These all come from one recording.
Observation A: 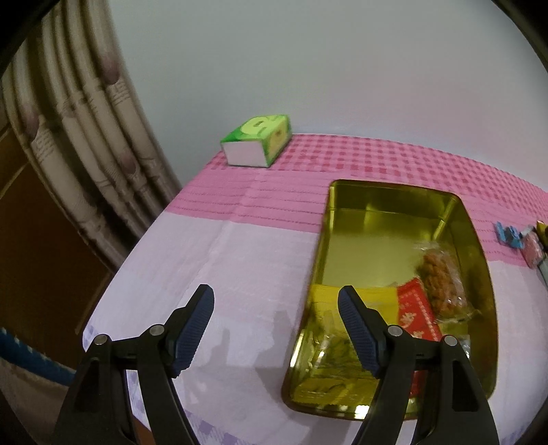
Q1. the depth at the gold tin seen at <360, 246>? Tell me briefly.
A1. Looks like 22.6 centimetres.

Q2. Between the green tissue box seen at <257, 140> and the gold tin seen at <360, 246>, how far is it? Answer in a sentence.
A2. I'd say 24.6 centimetres.

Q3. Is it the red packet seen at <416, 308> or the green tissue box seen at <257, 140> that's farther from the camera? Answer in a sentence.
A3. The farther one is the green tissue box.

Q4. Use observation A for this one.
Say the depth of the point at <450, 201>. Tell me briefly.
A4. Estimated at 19.5 centimetres.

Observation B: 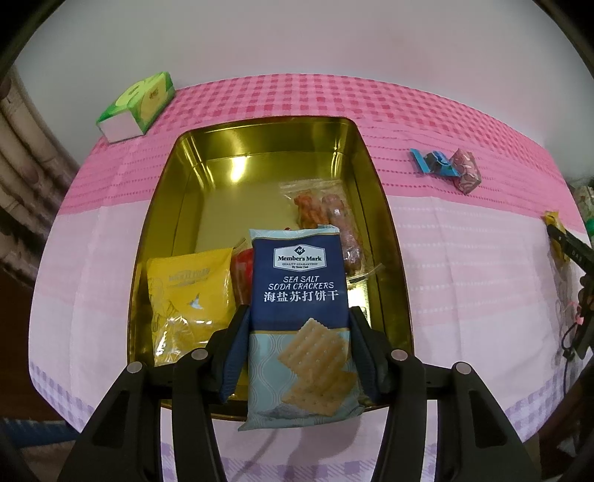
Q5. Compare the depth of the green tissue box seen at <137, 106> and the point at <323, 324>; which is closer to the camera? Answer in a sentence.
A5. I'd say the point at <323, 324>.

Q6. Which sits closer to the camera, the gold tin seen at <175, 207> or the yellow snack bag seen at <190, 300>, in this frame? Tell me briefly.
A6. Looks like the yellow snack bag.

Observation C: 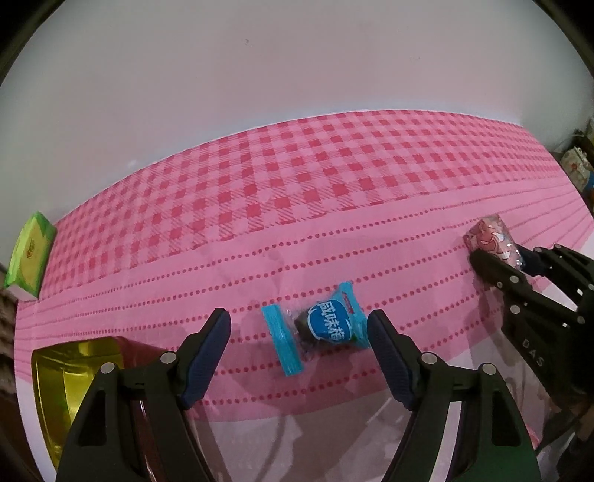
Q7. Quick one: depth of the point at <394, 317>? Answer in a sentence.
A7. It's about 13.4 centimetres away.

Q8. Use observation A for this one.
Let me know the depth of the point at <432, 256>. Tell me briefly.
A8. 17.6 centimetres, roughly.

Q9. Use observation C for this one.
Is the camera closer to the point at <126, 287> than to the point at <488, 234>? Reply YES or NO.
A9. NO

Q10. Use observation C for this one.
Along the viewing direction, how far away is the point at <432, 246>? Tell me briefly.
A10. Roughly 15.6 centimetres from the viewpoint.

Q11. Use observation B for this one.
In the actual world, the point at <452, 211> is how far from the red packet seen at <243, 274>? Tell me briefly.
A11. About 22.0 centimetres.

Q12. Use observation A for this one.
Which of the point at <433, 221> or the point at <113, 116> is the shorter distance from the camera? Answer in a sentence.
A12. The point at <433, 221> is closer to the camera.

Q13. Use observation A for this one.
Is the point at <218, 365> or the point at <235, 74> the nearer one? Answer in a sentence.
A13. The closer one is the point at <218, 365>.

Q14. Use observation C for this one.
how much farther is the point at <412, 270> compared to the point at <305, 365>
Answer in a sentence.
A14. It's 2.3 centimetres farther away.

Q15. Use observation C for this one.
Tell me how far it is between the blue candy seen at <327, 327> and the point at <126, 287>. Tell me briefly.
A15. Somewhere around 18.0 centimetres.

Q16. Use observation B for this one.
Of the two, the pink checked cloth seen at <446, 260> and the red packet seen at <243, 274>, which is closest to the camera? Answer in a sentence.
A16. That's the red packet.

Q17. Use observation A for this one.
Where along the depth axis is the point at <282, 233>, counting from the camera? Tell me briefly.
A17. 26.5 centimetres, roughly.

